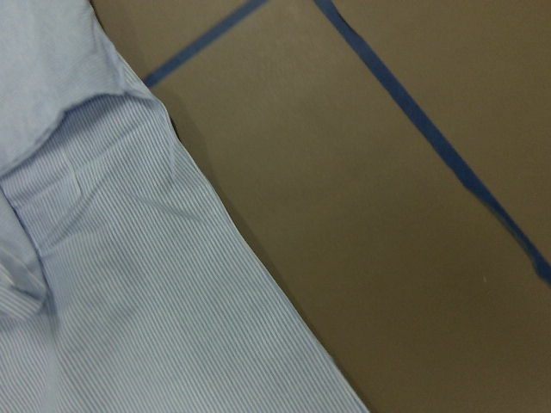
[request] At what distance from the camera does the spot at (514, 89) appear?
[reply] 25.4cm
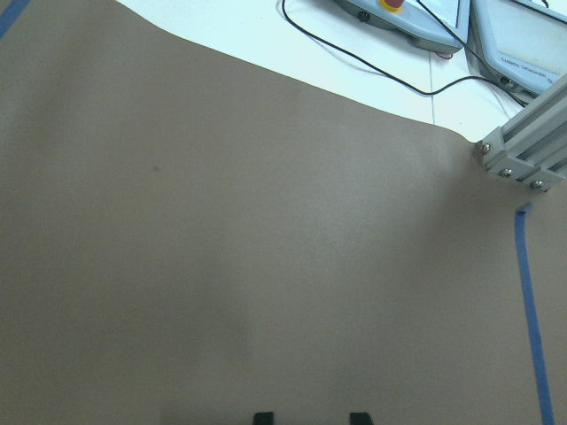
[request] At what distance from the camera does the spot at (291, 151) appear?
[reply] 29.3cm
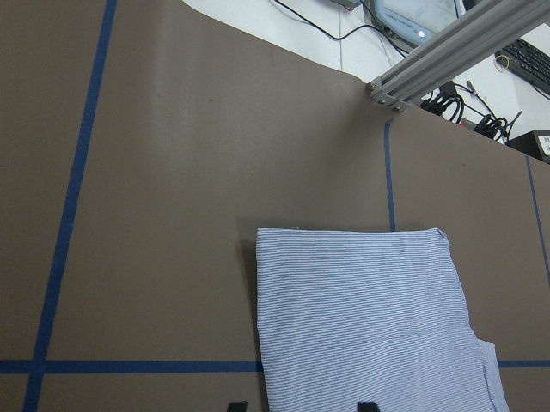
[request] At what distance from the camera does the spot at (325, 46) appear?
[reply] 74.8cm
